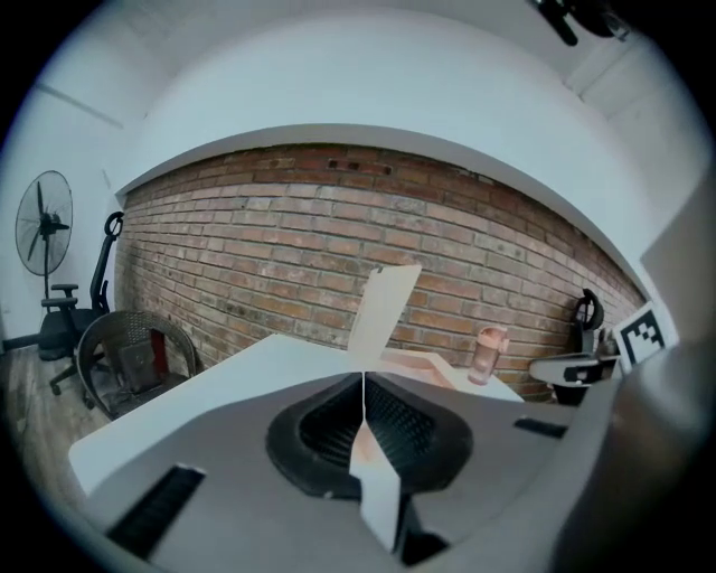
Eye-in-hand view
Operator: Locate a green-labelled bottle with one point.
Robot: This photo doesn't show any green-labelled bottle.
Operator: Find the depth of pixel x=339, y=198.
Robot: Looks like 51.9 cm.
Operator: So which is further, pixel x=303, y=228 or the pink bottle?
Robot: Pixel x=303, y=228.
